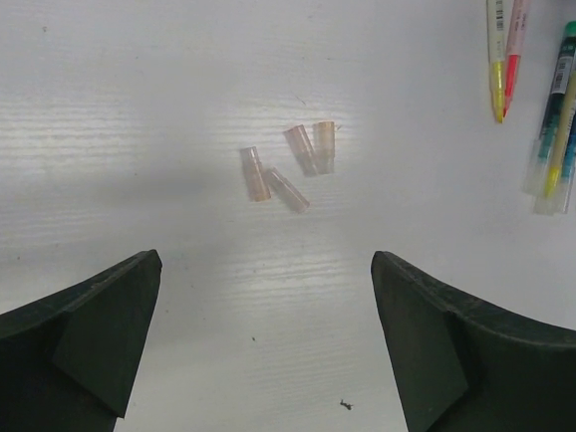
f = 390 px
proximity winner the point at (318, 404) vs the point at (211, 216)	The point at (211, 216)
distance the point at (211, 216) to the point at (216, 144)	4 centimeters
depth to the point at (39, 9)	19 centimeters
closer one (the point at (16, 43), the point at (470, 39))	The point at (16, 43)
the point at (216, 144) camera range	23 centimeters
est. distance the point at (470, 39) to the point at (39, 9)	27 centimeters
